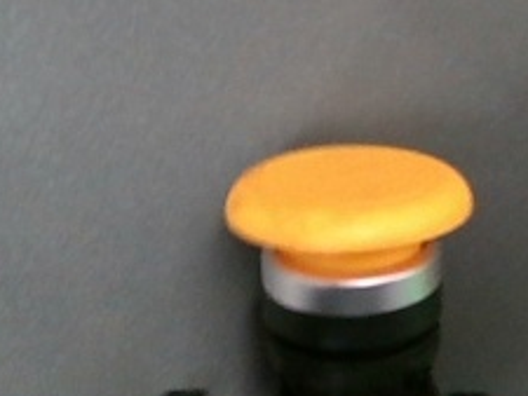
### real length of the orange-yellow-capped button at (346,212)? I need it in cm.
4 centimetres

